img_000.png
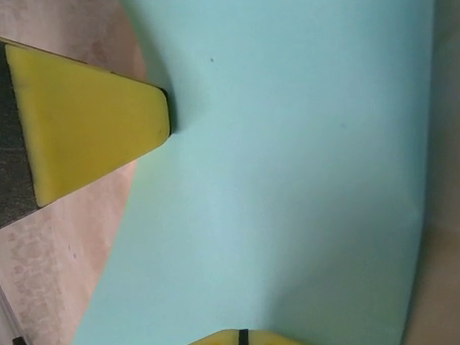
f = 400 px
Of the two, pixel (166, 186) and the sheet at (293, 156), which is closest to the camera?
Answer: the sheet at (293, 156)
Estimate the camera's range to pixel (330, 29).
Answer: 2.7 in
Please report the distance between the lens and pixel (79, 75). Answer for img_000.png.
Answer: 3.7 in
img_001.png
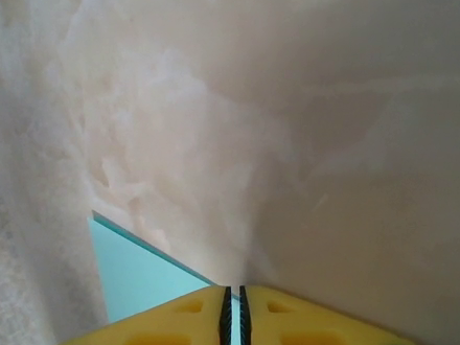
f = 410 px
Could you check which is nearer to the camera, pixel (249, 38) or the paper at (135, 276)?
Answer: pixel (249, 38)
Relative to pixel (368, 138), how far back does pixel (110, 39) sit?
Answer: 1.8 in
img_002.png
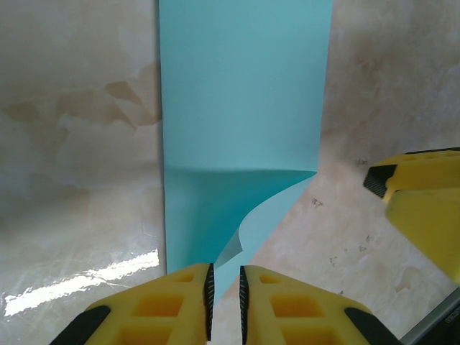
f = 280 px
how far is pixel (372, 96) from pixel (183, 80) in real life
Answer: 6.0 in
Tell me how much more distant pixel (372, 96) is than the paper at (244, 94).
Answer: 2.3 in
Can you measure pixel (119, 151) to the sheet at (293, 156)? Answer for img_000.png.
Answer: 1.8 in
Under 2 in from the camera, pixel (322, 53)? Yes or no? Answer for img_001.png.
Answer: no
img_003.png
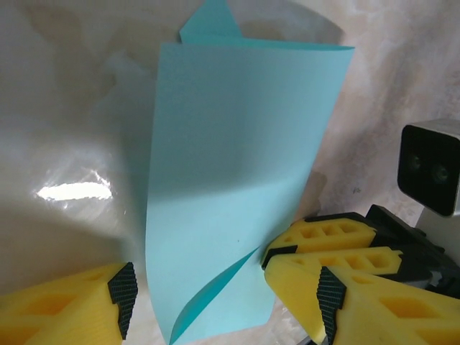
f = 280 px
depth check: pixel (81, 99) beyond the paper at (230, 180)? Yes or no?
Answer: no
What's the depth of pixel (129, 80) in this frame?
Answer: 2.8 in
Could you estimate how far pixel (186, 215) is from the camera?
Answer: 4.1 in
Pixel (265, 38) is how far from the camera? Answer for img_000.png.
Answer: 3.2 in
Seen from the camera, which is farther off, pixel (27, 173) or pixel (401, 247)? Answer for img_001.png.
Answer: pixel (27, 173)
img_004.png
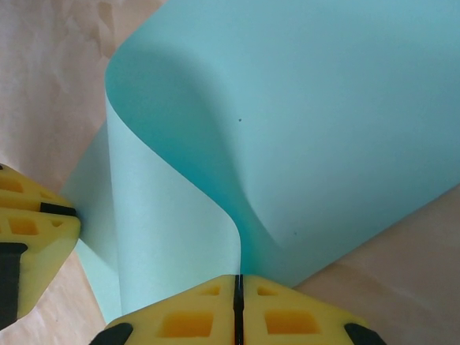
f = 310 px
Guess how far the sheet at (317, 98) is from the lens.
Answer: 3.2 in
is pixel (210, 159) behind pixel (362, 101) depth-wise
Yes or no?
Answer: yes
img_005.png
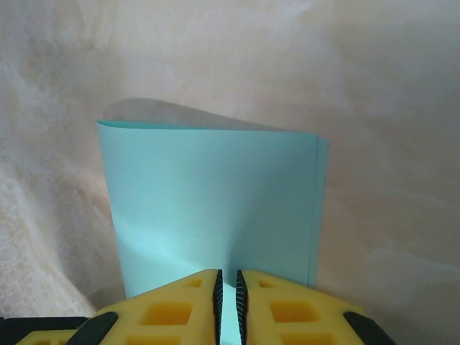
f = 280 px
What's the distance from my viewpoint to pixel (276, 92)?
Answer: 2.8 in
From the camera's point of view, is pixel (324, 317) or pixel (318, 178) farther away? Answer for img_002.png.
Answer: pixel (318, 178)
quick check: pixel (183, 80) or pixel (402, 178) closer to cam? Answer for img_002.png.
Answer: pixel (183, 80)
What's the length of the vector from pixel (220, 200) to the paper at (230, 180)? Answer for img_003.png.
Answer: 0.4 in
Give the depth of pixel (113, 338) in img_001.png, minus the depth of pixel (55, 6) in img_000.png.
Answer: -4.7 in
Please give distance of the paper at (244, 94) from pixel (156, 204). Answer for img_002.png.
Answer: 2.9 in
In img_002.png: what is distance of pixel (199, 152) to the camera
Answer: 5.7 in
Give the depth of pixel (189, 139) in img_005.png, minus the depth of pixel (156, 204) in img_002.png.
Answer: -1.8 in
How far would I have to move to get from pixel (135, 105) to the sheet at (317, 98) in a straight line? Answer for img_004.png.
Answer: 2.6 in
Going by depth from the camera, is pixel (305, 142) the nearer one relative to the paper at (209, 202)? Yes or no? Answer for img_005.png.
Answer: yes
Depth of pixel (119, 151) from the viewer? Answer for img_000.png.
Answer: 4.0 in
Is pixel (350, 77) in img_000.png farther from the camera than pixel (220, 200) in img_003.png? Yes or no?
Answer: no
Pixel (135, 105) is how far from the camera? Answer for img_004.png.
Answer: 4.5 in
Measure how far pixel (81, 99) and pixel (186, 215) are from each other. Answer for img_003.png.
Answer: 2.1 in
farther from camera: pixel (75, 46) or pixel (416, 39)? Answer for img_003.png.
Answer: pixel (416, 39)
